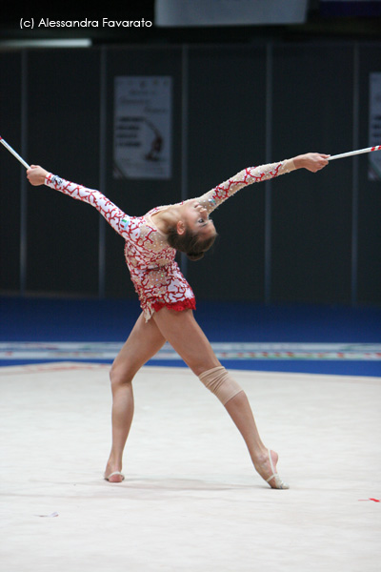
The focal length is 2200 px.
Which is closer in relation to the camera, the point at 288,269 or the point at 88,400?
the point at 88,400

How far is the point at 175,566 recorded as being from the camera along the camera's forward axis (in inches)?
272

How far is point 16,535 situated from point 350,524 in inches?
49.6

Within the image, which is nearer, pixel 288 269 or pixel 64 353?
pixel 64 353

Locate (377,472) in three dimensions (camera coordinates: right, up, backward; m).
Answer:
(0.86, -0.86, -10.16)

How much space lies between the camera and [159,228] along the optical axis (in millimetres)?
9516

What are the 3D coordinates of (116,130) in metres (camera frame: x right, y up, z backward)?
(-1.13, 2.39, -33.78)

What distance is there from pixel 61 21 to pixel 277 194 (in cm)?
429

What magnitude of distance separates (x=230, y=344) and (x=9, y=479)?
1230cm

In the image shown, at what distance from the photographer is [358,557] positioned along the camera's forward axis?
720cm

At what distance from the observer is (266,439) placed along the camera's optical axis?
11.9 meters

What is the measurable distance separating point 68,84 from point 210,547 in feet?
88.9

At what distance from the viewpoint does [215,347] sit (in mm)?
21547

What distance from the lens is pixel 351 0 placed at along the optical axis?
2831 centimetres

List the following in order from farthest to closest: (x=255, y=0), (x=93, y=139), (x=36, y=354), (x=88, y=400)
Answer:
(x=93, y=139)
(x=255, y=0)
(x=36, y=354)
(x=88, y=400)

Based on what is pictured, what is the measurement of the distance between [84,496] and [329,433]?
3.34 metres

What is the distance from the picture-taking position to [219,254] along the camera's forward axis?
32844mm

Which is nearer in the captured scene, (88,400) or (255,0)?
(88,400)

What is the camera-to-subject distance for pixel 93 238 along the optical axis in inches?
1342

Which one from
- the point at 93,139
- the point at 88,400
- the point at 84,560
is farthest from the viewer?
the point at 93,139

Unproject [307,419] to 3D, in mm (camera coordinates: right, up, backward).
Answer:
(696, -799, -13156)

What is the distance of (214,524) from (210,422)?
4.89 metres

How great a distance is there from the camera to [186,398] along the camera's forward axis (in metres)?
14.8
